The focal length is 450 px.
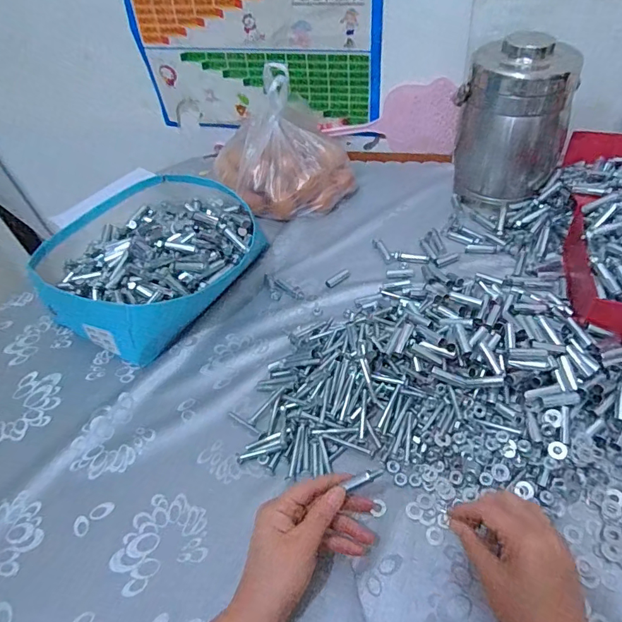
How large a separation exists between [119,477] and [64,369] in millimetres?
192

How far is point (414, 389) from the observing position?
0.493 metres

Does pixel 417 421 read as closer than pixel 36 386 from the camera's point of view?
Yes

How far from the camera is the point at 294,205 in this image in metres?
0.746

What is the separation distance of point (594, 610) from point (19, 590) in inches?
19.82

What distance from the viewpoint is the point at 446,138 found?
2.776 feet

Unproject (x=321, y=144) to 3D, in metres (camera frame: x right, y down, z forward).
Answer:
(0.022, -0.284, 0.768)

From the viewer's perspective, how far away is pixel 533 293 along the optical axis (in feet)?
1.862

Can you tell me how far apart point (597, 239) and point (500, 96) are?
9.92 inches

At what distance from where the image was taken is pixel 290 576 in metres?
0.348

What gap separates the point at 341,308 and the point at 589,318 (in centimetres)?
30.0

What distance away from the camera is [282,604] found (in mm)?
341

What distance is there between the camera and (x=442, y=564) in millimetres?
395

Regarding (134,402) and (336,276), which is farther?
(336,276)

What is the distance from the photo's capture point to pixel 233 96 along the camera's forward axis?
2.954 ft

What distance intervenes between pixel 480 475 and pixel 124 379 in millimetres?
432

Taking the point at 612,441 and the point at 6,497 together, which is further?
the point at 6,497

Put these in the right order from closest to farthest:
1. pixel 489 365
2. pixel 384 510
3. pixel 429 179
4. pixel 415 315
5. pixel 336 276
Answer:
pixel 384 510, pixel 489 365, pixel 415 315, pixel 336 276, pixel 429 179

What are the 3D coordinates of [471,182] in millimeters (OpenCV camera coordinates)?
(269, -214, 733)

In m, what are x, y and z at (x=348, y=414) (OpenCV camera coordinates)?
(0.043, 0.113, 0.490)

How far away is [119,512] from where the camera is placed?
1.524ft

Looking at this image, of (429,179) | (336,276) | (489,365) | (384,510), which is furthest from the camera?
(429,179)

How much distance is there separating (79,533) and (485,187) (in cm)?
71.6
